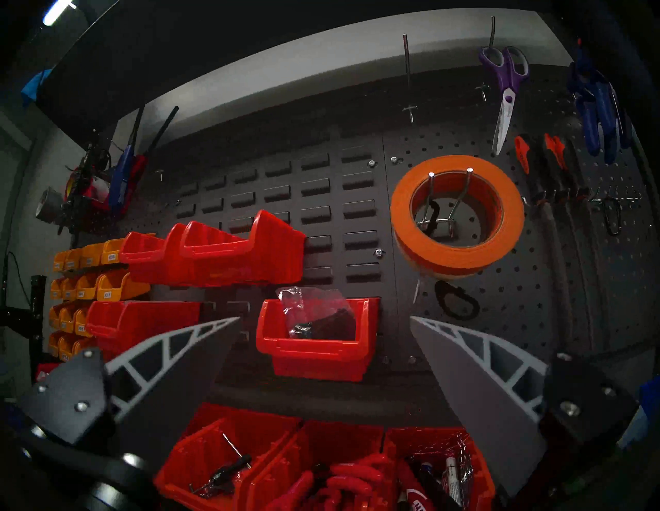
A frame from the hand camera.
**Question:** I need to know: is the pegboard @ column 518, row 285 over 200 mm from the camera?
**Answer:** Yes

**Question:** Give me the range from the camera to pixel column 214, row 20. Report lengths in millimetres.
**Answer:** 439 mm from the camera.

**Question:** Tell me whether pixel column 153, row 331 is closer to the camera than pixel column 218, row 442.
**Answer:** No

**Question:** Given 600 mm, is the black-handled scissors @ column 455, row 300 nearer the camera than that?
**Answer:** Yes

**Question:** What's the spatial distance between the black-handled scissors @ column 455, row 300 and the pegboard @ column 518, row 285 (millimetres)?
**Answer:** About 87 mm, straight-line.

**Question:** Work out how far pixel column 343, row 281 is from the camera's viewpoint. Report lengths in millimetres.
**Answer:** I'd estimate 380 mm.

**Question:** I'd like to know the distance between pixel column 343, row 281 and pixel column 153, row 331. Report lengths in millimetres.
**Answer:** Somewhere around 293 mm.

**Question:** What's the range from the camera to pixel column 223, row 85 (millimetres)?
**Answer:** About 732 mm from the camera.

